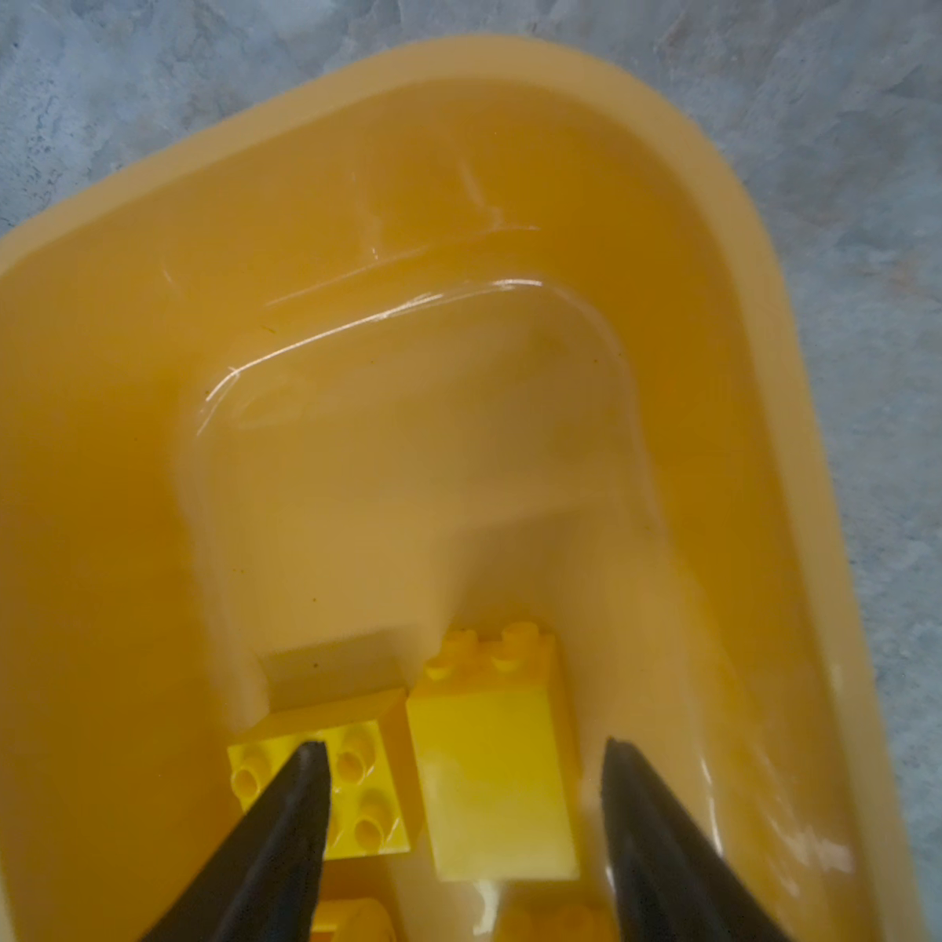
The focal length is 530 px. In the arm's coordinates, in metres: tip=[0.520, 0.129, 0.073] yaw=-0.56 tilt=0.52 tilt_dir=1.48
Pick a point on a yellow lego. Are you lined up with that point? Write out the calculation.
Yellow lego: at (491, 717)
Spot straight below the gripper: (485, 722)
Gap right in the picture ~ 0.002 m
Gap up in the picture ~ 0.001 m
Picture right, in the arm's axes = (cos(yaw), sin(yaw)) = (cos(-0.56), sin(-0.56)) = (0.847, -0.531)
Picture up, in the arm's axes = (-sin(yaw), cos(yaw)) = (0.531, 0.847)
Move = gap right * picture right + gap up * picture up = 0.002 * (0.847, -0.531) + 0.001 * (0.531, 0.847) = (0.002, 0.000) m
Target = tip + move = (0.520, 0.129) + (0.002, 0.000) = (0.522, 0.129) m
Distance to move = sqrt(0.002**2 + 0.000**2) = 0.002 m
Lined up (within 0.02 m)? 0.002 < 0.02, so yes
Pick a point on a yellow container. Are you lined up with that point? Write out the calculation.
Yellow container: at (376, 381)
Spot straight below the gripper: (485, 722)
Gap right in the picture ~ -0.036 m
Gap up in the picture ~ 0.073 m
Picture right, in the arm's axes = (cos(yaw), sin(yaw)) = (cos(-0.56), sin(-0.56)) = (0.847, -0.531)
Picture up, in the arm's axes = (-sin(yaw), cos(yaw)) = (0.531, 0.847)
Move = gap right * picture right + gap up * picture up = -0.036 * (0.847, -0.531) + 0.073 * (0.531, 0.847) = (0.008, 0.081) m
Target = tip + move = (0.520, 0.129) + (0.008, 0.081) = (0.528, 0.210) m
Distance to move = sqrt(0.008**2 + 0.081**2) = 0.081 m
Lined up (within 0.02 m)? 0.081 >= 0.02, so no
